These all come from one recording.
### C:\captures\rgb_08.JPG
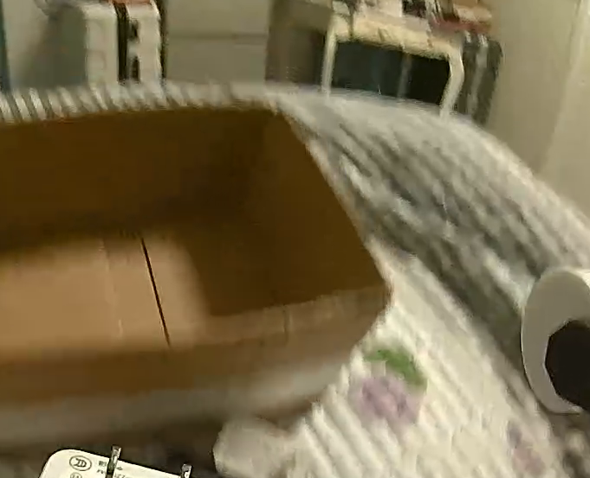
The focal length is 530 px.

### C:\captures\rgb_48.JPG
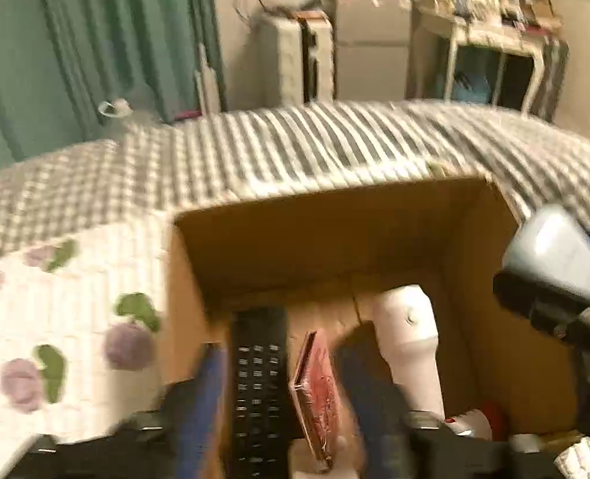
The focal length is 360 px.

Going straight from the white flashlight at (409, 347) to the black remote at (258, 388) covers 11 cm.
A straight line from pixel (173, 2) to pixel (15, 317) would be 196 cm long.
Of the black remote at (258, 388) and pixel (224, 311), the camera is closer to the black remote at (258, 388).
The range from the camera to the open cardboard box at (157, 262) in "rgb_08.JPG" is 39 cm.
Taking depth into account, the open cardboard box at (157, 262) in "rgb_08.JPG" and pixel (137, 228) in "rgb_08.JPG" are 4 cm apart.
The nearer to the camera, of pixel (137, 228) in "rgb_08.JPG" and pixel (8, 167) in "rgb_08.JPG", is pixel (8, 167) in "rgb_08.JPG".
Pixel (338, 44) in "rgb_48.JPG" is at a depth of 153 cm.
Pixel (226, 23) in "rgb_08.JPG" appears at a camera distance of 187 cm.
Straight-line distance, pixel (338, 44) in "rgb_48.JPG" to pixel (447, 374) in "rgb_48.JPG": 165 cm.
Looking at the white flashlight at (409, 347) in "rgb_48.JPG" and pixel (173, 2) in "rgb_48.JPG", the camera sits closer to the white flashlight at (409, 347) in "rgb_48.JPG".
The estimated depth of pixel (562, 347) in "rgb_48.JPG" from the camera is 16 cm.
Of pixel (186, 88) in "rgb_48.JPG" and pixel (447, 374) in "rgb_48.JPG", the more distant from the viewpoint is pixel (186, 88) in "rgb_48.JPG".
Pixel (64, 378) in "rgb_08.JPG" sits 20 cm from the camera.
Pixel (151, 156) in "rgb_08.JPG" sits 37 cm from the camera.
